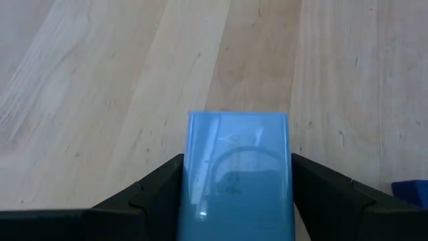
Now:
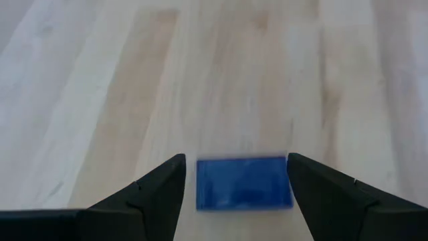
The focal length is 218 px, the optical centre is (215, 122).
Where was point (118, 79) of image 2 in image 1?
[228, 41]
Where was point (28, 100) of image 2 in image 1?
[90, 63]
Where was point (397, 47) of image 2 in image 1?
out of view
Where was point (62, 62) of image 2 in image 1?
[137, 13]
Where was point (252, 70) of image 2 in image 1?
out of view
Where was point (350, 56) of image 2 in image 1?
out of view
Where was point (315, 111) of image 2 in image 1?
out of view
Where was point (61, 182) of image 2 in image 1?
hidden
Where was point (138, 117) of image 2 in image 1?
[270, 99]
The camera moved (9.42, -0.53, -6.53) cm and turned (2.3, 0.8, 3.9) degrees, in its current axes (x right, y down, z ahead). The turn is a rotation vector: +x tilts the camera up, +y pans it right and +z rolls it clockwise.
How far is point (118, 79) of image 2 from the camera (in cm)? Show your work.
Match in image 1: (228, 41)
Lens distortion: small
Corrected for the turn = (228, 41) rotated by (-2.3, -0.8, -3.9) degrees = (220, 50)
Parallax in x = 220 − 118 = 102 px
Pixels from centre = 220 − 215 = 5 px
Depth = (focal length × move right − pixels from centre × move ahead) / parallax = (218 × 9.42 − 5 × (-6.53)) / 102 = (2053.56 − (-32.65)) / 102 = 2086.21 / 102 = 20.5 cm
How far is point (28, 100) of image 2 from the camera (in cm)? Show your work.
Match in image 1: (90, 63)
Lens distortion: small
Corrected for the turn = (90, 63) rotated by (-2.3, -0.8, -3.9) degrees = (84, 81)
Parallax in x = 84 − 28 = 56 px
Pixels from centre = 84 − 215 = -131 px
Depth = (focal length × move right − pixels from centre × move ahead) / parallax = (218 × 9.42 − (-131) × (-6.53)) / 56 = (2053.56 − 855.43) / 56 = 1198.13 / 56 = 21.4 cm
